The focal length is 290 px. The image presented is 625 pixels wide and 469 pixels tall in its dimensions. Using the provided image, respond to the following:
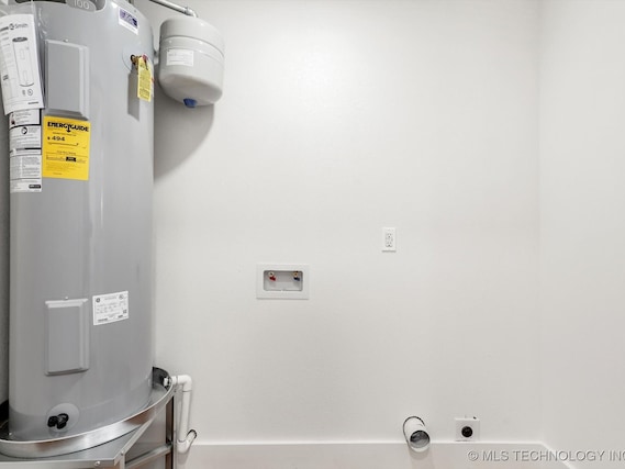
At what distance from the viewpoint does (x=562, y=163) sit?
118cm

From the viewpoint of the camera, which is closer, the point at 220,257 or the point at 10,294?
the point at 10,294

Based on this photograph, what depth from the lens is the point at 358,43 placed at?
1266mm

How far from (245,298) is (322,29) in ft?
3.98

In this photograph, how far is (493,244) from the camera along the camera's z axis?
4.22 feet

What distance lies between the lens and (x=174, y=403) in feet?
3.84

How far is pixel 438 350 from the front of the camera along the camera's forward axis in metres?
1.28

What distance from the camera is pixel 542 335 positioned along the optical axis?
127cm

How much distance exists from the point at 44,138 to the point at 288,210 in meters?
0.79

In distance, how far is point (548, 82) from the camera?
49.4 inches

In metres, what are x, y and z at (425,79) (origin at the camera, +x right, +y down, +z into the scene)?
(0.50, -0.68, 1.27)

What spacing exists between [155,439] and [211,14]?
1805mm

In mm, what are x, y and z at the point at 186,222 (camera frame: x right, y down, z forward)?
(-535, -51, 1229)

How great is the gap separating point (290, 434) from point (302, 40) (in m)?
1.70

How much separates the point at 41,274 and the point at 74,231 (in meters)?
0.14

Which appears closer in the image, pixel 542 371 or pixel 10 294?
pixel 10 294

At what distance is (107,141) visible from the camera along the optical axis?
832 mm

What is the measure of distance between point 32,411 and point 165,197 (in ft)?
2.57

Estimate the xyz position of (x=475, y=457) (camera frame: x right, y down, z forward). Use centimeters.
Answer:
(71, 97, 126)

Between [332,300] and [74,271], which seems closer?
[74,271]

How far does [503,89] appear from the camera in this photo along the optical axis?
129 centimetres
